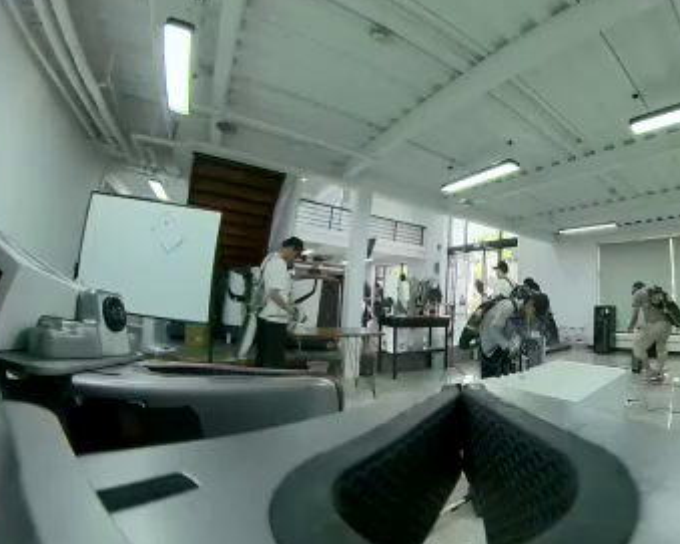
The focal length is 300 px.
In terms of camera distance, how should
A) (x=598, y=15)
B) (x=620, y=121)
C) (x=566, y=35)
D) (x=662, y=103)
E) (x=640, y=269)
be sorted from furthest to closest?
1. (x=640, y=269)
2. (x=620, y=121)
3. (x=662, y=103)
4. (x=566, y=35)
5. (x=598, y=15)

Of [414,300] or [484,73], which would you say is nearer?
[484,73]

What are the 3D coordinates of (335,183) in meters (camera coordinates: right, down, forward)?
(-0.089, -1.166, 4.094)

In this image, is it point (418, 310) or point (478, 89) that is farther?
point (418, 310)

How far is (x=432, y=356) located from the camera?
457.9 cm

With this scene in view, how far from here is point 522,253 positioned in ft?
16.81

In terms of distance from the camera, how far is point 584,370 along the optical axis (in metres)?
1.95

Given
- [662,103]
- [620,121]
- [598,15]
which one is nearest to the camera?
[598,15]

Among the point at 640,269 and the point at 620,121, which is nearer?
the point at 620,121

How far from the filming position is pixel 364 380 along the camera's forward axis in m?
4.05

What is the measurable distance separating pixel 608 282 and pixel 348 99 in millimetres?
5364

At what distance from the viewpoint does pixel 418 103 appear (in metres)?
2.44

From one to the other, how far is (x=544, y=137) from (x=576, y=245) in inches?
125.55

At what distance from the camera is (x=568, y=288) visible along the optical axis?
455.0cm

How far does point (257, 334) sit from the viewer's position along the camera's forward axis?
10.442 feet

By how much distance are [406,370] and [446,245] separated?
84.03 inches

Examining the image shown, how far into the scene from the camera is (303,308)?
445.7 centimetres

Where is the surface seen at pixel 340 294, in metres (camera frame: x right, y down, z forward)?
(-0.005, 0.315, 4.502)

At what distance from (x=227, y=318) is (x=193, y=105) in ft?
8.81

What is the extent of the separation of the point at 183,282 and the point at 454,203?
377.1cm

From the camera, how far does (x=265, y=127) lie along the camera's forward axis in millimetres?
3157

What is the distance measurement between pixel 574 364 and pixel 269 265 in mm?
3101

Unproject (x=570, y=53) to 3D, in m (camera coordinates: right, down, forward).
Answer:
(1.436, -1.512, 1.329)
